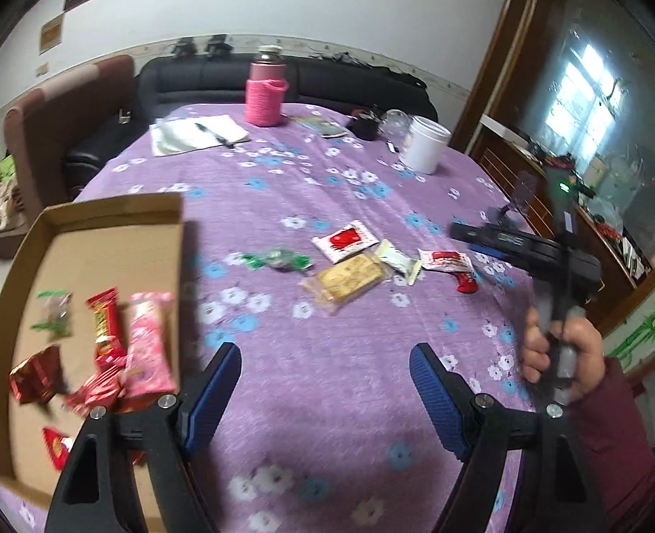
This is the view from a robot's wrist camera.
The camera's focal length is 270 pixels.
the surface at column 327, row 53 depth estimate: 124 centimetres
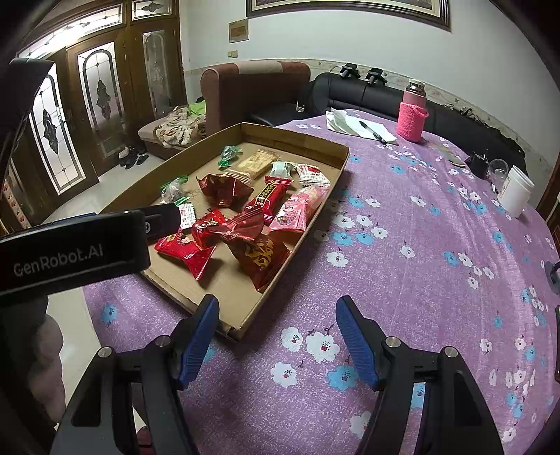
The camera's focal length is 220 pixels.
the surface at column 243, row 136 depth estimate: 36 centimetres
